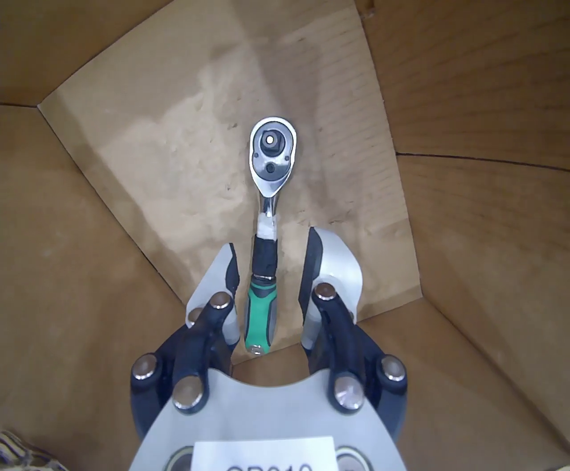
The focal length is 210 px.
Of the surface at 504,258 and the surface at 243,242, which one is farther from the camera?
the surface at 243,242

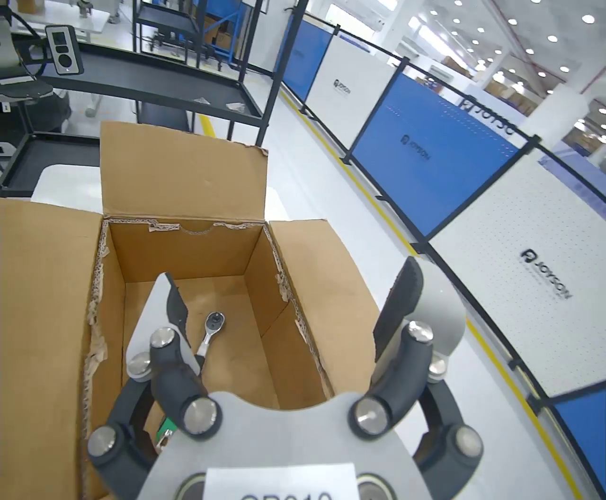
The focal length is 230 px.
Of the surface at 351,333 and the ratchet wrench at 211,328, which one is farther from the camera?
the ratchet wrench at 211,328

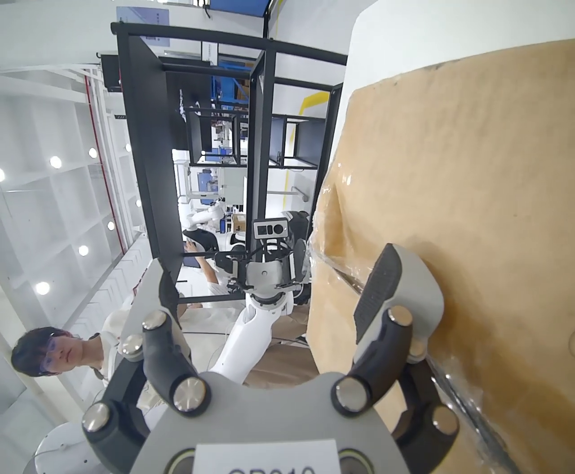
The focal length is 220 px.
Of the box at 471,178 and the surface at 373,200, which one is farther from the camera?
the surface at 373,200

